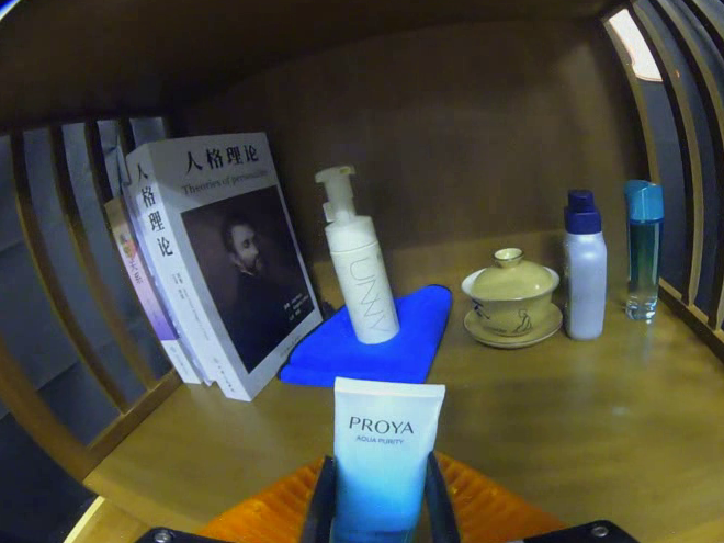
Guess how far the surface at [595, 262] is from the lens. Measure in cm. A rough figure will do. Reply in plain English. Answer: 24 cm.
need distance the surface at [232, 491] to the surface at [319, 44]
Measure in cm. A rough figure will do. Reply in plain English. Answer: Roughly 50 cm.
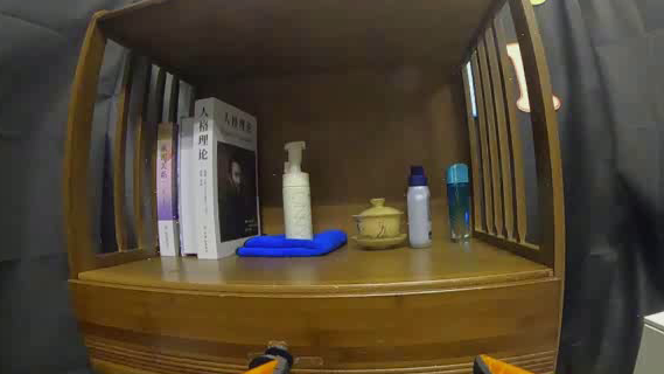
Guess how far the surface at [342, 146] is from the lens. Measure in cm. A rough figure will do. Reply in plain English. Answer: 73 cm.
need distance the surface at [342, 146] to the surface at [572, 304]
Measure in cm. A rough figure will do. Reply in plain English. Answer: Roughly 99 cm.
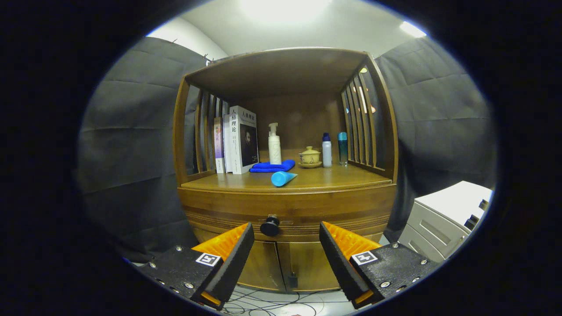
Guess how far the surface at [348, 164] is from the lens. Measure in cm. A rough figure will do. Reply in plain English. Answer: 55 cm.
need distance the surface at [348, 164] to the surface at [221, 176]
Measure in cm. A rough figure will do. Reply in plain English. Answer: Roughly 49 cm.
